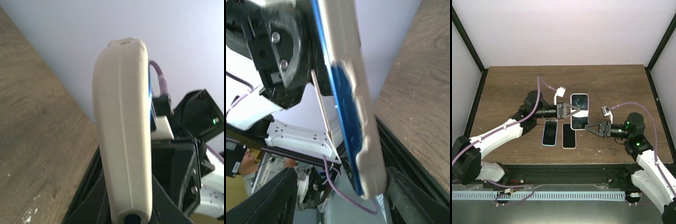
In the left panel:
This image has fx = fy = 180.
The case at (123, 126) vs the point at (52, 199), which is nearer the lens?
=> Looks like the case at (123, 126).
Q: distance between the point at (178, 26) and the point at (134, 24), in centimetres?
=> It comes to 13.4 centimetres.
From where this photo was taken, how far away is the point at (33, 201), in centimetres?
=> Maybe 35.5 centimetres.
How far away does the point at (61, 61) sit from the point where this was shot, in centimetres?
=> Depth: 66.1 centimetres.
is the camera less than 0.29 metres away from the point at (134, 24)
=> no
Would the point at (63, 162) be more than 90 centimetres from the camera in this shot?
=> no
